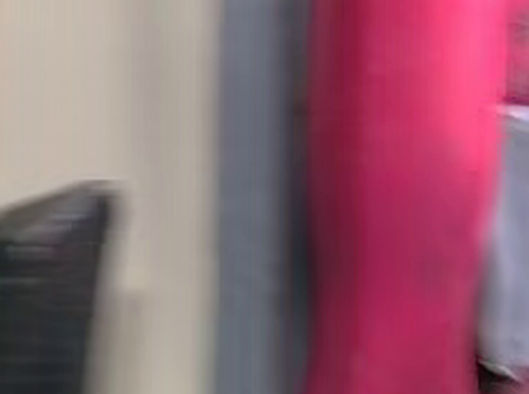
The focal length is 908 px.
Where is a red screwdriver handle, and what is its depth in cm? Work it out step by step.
Pixel: (405, 42)
Opposite edges: (310, 58), (504, 64)
Span in the image = √((504 - 310)² + (64 - 58)²) = 194 px
Real span ≈ 2.3 cm
Distance = focal length · real span / span in the image = 908 · 2.3 / 194 = 10.8 cm
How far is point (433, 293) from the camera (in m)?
0.108
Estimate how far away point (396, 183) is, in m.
0.105
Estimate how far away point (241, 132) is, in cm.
11.5
